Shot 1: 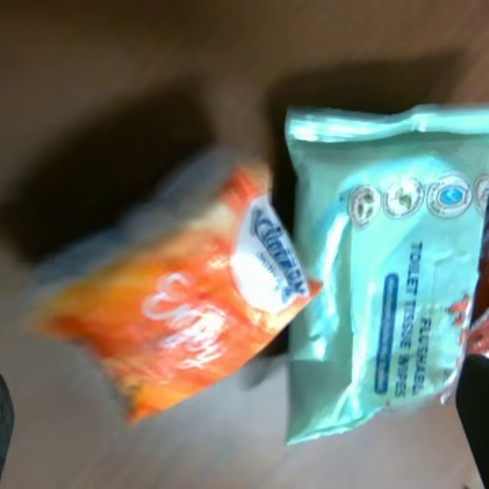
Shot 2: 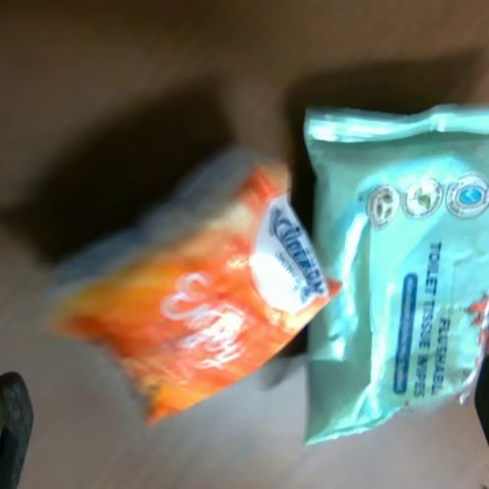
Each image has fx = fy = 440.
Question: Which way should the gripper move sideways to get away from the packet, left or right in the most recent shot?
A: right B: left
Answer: B

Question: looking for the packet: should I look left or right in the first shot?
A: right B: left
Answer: A

